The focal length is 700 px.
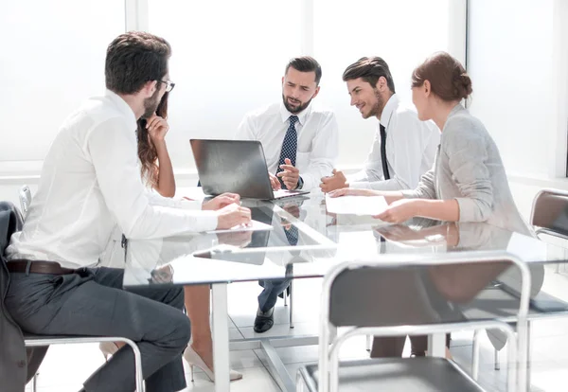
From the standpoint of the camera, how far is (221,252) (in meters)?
2.04

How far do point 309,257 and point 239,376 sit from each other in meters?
1.29

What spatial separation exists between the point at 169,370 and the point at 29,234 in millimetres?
681

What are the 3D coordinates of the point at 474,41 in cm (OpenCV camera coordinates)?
(158, -128, 577)

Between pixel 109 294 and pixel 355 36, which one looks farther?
pixel 355 36

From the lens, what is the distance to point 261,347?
11.3 feet

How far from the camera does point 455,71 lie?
2.55 meters

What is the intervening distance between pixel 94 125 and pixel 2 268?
50 cm

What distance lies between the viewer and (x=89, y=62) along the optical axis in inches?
199

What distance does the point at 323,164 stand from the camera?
3.70 m

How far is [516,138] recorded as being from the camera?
17.5 feet

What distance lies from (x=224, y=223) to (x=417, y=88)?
2.95ft

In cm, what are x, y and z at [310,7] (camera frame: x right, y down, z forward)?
(21, -145, 536)

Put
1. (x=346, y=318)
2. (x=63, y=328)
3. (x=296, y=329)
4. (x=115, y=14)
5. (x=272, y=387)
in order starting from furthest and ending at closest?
1. (x=115, y=14)
2. (x=296, y=329)
3. (x=272, y=387)
4. (x=63, y=328)
5. (x=346, y=318)

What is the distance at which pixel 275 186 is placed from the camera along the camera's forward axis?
3346 mm

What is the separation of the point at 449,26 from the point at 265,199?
336 centimetres

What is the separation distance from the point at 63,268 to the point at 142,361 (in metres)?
0.37

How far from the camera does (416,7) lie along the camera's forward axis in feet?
18.7

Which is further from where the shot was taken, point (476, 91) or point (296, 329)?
point (476, 91)

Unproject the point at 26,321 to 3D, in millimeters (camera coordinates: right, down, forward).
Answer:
(-768, 373, 2072)

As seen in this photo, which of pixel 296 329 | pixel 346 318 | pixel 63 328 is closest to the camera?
pixel 346 318

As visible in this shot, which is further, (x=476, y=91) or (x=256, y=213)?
(x=476, y=91)

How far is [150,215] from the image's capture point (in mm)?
2203
